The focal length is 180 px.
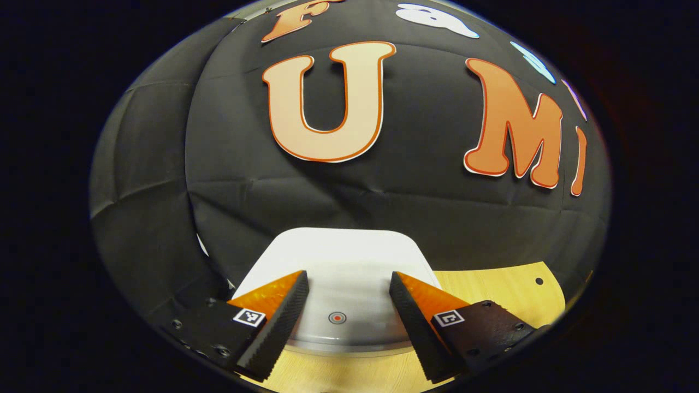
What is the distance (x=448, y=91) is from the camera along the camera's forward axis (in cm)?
22.6

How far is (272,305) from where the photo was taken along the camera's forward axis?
86 millimetres

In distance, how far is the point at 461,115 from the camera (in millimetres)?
244

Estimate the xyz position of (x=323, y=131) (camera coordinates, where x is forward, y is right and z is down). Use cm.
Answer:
(32.6, -5.1, -15.7)

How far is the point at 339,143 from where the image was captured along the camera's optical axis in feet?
1.07

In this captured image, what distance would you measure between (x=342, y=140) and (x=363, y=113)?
2.91 inches

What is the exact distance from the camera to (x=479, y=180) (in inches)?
11.67

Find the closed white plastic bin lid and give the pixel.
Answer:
(338, 262)

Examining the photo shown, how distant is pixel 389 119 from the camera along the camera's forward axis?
28.9cm

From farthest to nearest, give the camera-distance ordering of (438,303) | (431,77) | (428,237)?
(428,237), (431,77), (438,303)

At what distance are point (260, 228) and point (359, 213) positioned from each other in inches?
11.71

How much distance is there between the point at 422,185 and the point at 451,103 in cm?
20.0

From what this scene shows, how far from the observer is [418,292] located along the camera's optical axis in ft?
0.35

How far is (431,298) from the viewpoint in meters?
0.10

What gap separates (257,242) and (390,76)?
0.61 m

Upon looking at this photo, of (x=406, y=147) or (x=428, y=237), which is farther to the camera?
(x=428, y=237)

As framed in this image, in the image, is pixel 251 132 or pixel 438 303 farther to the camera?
pixel 251 132

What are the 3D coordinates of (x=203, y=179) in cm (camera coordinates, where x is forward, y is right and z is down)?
(44.0, -49.6, -7.7)
